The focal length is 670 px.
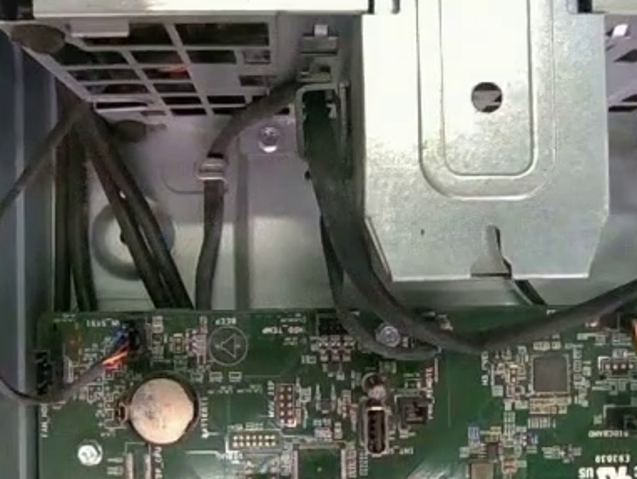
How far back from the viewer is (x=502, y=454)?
0.210 m

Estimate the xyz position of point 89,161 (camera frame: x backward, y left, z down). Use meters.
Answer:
(-0.223, 0.078, -0.026)

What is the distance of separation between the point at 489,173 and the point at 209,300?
0.117 metres

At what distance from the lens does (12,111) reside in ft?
0.645

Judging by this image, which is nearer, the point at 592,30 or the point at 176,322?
the point at 592,30

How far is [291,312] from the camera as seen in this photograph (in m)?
0.209

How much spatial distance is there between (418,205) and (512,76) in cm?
3.1

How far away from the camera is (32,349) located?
0.653 feet

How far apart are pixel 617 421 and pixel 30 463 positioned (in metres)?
0.185

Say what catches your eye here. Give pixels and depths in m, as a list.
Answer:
- coin battery (163,404): 0.199 m
- metal drive cage (487,108): 0.132 m

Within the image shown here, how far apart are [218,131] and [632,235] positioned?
145 millimetres

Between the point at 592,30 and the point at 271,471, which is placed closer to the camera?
the point at 592,30

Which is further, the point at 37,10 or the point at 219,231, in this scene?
the point at 219,231

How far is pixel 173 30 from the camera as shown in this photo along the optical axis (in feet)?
0.465

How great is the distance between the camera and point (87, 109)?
20.5 cm

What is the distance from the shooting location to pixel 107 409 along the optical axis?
20.4 centimetres

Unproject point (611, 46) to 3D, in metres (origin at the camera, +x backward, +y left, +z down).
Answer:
(-0.155, -0.067, -0.044)

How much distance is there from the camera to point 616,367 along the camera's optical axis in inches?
8.38
